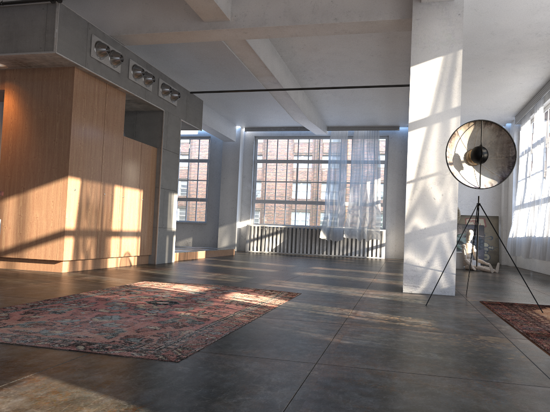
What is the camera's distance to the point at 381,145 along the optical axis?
14552 mm

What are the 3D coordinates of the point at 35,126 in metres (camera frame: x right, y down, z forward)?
(-3.46, -1.20, 6.34)

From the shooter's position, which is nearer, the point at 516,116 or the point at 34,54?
the point at 34,54

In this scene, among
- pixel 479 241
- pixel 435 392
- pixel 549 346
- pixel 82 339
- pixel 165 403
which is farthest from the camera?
pixel 479 241

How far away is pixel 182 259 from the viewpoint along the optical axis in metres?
9.64

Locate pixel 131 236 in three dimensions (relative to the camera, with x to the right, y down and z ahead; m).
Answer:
(-2.65, 0.33, 7.70)

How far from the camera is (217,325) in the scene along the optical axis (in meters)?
3.17

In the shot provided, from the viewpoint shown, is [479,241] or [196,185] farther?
[196,185]

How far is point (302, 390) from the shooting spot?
1946 millimetres

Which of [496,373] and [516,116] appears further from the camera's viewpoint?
[516,116]

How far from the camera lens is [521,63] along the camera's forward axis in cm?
880

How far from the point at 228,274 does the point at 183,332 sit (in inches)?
160

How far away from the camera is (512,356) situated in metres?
2.67

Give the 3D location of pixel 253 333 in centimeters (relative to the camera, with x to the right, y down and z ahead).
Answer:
(-26, 74, 299)

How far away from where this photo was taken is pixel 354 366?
2338 mm

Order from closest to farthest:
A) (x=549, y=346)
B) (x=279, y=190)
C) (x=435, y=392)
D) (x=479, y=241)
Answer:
(x=435, y=392) < (x=549, y=346) < (x=479, y=241) < (x=279, y=190)

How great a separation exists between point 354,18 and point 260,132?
9597mm

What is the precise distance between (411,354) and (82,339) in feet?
5.94

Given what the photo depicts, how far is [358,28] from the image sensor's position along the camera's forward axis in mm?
6217

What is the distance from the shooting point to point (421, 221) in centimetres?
559

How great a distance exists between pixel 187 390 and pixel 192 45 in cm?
788

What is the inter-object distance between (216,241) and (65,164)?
31.2 ft

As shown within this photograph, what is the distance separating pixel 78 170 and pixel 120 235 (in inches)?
53.7
